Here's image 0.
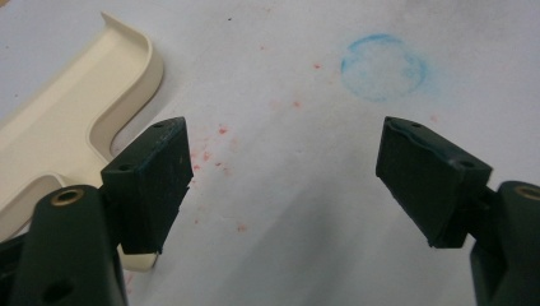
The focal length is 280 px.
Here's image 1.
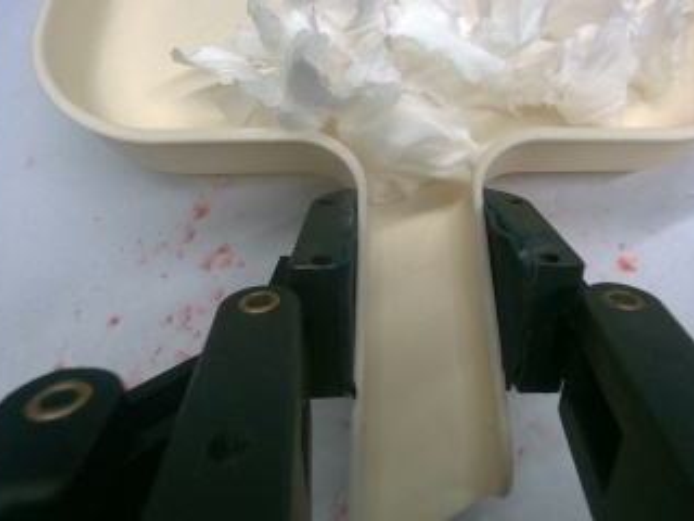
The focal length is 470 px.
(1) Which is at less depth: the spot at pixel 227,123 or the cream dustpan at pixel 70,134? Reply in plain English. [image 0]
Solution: It looks like the spot at pixel 227,123 is nearer.
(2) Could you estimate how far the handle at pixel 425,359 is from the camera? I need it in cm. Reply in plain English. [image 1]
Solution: The handle at pixel 425,359 sits about 8.6 centimetres away.
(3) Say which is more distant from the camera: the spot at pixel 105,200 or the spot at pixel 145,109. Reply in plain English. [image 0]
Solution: The spot at pixel 145,109 sits farther back.
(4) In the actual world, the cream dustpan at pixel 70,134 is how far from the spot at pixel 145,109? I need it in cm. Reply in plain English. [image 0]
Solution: I'd say 5.8 centimetres.
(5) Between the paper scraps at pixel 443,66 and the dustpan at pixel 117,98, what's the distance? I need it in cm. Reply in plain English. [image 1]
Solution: approx 7.7 centimetres
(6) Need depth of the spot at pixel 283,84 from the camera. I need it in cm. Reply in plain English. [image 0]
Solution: Depth: 16.8 centimetres.
